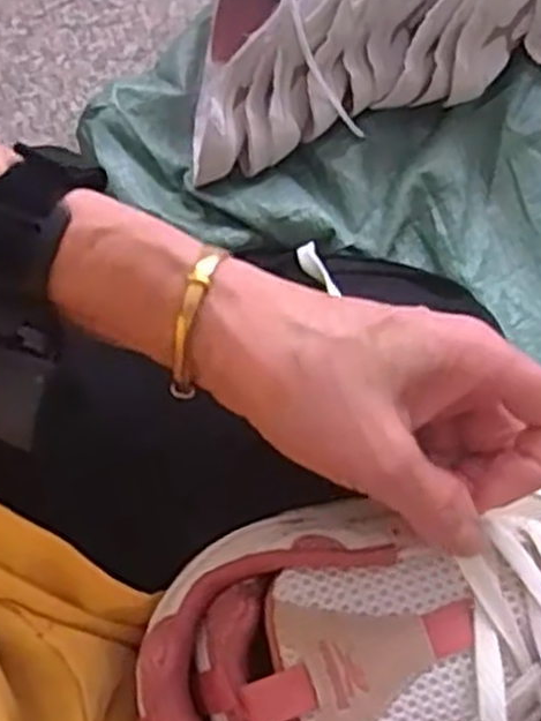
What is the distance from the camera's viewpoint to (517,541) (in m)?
0.341

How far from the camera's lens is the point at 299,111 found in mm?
832

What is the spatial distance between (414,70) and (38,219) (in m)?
0.639

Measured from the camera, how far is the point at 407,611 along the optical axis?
1.081 ft

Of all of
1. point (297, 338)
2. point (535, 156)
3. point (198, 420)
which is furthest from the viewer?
point (535, 156)

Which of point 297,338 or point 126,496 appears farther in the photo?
point 126,496

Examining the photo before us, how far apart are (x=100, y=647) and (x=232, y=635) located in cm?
6.1

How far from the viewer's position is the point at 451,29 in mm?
813

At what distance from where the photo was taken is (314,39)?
0.795 metres

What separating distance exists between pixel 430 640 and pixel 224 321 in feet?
0.457

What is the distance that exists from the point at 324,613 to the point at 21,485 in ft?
0.513

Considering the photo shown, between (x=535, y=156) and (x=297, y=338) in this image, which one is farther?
(x=535, y=156)

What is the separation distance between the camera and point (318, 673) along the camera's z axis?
1.051 ft

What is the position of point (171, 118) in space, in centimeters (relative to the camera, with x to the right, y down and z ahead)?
(-9.6, -23.7, 85.3)

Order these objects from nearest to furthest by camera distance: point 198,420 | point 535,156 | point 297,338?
point 297,338 → point 198,420 → point 535,156

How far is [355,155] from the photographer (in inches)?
34.79

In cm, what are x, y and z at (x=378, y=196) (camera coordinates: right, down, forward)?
(10.8, -16.4, 87.4)

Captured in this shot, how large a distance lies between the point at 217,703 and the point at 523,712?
0.375ft

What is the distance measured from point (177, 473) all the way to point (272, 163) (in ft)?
1.637

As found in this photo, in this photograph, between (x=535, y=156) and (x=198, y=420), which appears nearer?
(x=198, y=420)

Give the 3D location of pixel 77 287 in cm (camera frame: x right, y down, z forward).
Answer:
(-6.1, -2.4, 28.6)

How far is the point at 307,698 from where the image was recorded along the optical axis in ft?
1.044

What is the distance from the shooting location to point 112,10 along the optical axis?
0.952 m
